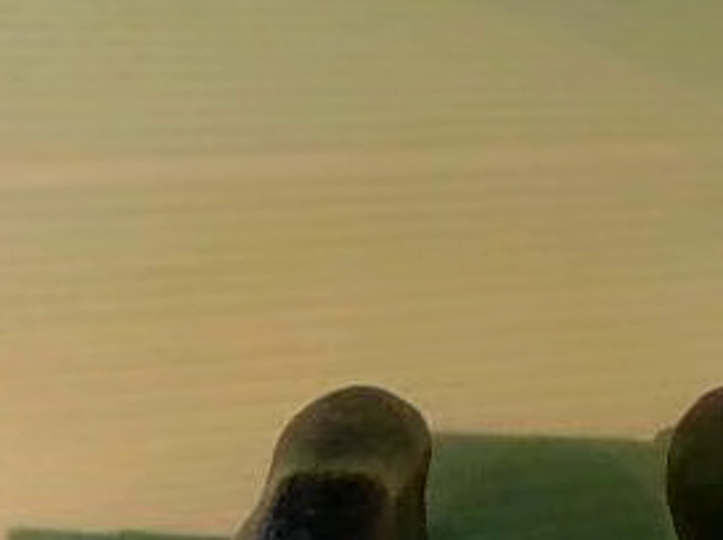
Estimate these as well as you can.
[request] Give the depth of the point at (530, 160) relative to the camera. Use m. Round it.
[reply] 0.15 metres.
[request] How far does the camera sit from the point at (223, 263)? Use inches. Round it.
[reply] 5 inches.
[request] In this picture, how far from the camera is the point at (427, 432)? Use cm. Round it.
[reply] 11 centimetres.
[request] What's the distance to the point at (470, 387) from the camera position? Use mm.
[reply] 121 millimetres.
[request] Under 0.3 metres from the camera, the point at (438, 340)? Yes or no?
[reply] Yes.
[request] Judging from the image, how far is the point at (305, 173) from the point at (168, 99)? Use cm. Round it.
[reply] 2 centimetres.
